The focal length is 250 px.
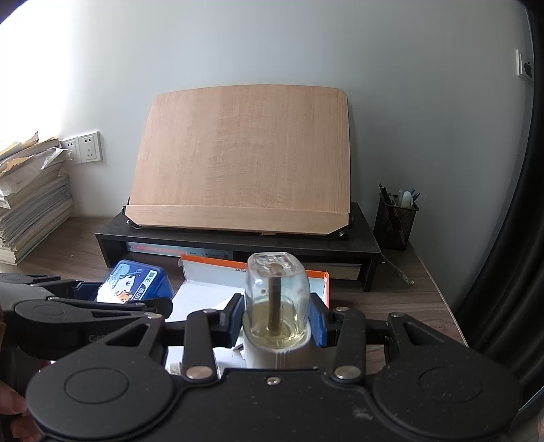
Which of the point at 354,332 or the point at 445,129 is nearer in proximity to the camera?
the point at 354,332

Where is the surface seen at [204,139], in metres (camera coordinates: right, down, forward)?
(-0.119, -0.174, 0.411)

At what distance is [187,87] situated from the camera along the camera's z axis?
450 mm

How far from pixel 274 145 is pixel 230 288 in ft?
0.793

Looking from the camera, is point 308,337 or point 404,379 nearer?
point 404,379

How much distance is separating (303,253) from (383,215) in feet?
0.750

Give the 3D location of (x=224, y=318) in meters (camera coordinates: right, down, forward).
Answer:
(-0.020, 0.033, 0.100)

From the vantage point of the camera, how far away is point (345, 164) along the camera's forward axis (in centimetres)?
39.1

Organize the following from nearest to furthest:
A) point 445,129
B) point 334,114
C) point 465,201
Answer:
point 334,114 < point 445,129 < point 465,201

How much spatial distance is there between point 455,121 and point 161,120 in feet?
2.062

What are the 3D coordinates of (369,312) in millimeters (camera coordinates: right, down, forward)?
(143, 110, 346)

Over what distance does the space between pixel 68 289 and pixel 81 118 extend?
2.003 ft

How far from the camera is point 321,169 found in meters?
0.393

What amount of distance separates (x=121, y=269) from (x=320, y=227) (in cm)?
27.2

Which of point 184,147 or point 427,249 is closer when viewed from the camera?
point 184,147

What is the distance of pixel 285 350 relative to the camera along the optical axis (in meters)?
0.108

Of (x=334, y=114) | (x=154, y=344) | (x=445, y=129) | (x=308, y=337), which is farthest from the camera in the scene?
(x=445, y=129)

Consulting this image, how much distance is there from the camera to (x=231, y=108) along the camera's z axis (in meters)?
0.411

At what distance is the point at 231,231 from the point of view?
39.1cm

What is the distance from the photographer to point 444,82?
0.380 meters

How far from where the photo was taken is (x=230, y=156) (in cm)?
40.5

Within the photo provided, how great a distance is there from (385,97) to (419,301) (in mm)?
396

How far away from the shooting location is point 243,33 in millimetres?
386
